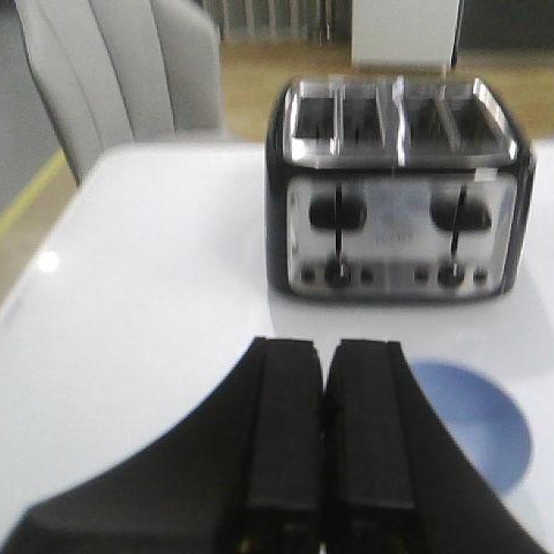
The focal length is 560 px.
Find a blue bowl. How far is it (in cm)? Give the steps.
Pixel: (471, 426)
Opposite edges: (439, 358), (525, 473)
Apparent size = √((525 - 439)² + (473 - 358)²) = 144 px
True size ≈ 10.9 cm
Distance = focal length × true size / apparent size = 560 × 10.9 / 144 = 42.4 cm
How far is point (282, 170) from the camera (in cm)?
51.2
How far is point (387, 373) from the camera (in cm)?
10.1
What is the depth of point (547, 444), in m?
0.47
